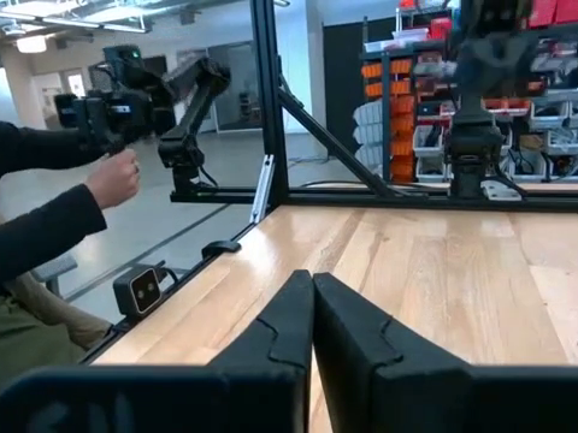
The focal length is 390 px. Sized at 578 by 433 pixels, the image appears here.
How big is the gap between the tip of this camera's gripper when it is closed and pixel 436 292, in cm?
38.7

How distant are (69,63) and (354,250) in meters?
4.553

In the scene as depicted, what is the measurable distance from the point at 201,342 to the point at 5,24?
4.805 m

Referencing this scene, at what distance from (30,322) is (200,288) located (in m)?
0.398

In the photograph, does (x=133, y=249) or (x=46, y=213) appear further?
(x=133, y=249)

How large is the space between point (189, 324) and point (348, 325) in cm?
38.7

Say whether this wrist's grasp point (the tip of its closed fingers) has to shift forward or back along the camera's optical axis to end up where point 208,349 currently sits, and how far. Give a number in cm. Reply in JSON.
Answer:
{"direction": "forward", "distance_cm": 27.3}

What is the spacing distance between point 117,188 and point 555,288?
57.0cm

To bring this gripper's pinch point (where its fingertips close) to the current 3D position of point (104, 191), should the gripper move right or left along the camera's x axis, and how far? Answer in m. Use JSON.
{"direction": "left", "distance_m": 0.271}

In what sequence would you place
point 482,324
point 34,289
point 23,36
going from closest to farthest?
point 482,324, point 34,289, point 23,36

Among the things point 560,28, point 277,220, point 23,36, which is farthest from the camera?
point 23,36

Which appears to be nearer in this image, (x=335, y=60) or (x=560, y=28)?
(x=560, y=28)

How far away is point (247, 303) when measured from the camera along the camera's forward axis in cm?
45.9

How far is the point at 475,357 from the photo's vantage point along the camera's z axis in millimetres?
347

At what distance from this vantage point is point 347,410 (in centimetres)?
7.3

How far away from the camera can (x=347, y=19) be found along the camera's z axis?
12.783 ft

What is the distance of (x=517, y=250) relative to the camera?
53.7 centimetres

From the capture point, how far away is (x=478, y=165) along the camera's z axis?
2.243ft

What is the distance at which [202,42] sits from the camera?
4153mm

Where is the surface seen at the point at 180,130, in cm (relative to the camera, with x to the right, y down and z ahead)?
(-22.9, -18.0, 80.7)

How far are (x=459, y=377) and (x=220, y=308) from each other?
438 millimetres

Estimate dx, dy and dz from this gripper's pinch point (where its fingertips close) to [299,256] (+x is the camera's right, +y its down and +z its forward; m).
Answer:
(0.009, 0.040, 0.464)

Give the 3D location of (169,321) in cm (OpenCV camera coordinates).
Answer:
(-13.6, 11.9, 43.4)

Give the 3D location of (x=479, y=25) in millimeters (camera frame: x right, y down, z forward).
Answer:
(220, -221, 463)

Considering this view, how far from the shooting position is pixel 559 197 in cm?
66.5

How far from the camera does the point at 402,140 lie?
2522 mm

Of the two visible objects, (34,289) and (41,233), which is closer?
(41,233)
